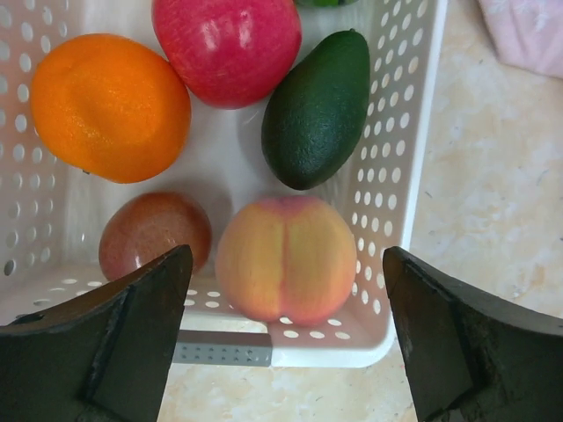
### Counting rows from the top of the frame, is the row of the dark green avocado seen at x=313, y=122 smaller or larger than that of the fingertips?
Smaller

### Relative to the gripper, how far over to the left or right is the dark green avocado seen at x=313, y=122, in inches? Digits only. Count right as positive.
+0.5

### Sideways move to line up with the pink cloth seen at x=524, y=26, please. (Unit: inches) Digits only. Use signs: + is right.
+6.6

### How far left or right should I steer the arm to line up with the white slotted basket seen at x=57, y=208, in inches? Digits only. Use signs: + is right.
-5.6

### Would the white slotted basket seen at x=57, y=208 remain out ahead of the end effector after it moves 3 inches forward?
No

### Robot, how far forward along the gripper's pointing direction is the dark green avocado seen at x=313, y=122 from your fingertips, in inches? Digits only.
3.1

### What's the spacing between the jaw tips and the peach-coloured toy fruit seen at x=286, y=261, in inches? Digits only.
1.0

